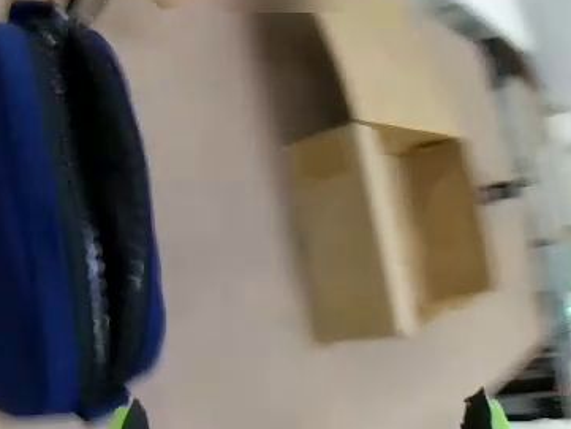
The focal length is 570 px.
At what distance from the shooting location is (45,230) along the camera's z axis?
237mm

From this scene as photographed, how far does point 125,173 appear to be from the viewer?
0.261m

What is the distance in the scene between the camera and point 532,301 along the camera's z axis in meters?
1.001

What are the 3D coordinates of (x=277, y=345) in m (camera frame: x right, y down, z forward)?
(-0.006, 0.109, 0.469)

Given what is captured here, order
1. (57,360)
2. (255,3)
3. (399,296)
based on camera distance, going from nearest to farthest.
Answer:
(57,360) < (399,296) < (255,3)

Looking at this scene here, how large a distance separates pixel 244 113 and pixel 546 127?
1860 millimetres

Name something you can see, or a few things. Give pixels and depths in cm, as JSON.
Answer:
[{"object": "pouch", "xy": [49, 222], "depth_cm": 23.8}, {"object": "box", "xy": [383, 222], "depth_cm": 46.2}]

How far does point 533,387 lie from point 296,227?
1.900 metres

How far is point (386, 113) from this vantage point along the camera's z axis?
1.705 feet

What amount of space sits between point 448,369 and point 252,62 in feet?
1.461

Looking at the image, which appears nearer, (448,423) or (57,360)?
(57,360)

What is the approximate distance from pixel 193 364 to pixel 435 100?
41.5cm

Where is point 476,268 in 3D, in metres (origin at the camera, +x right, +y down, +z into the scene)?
(0.221, 0.060, 0.633)

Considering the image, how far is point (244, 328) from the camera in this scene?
0.445 m

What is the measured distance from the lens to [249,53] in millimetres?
527

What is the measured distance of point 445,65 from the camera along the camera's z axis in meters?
0.919

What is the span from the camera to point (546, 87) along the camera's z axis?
315.4 centimetres
